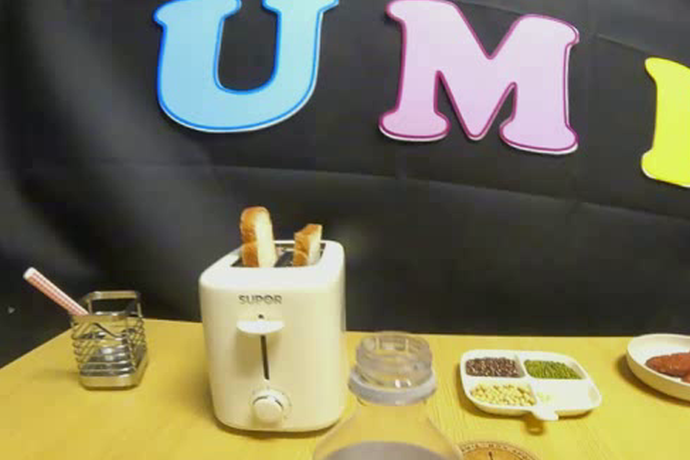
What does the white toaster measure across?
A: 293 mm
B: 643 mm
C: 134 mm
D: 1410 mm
C: 134 mm
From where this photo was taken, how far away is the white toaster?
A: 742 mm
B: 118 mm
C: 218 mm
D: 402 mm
D: 402 mm
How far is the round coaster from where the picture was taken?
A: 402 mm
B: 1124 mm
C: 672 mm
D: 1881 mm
A: 402 mm
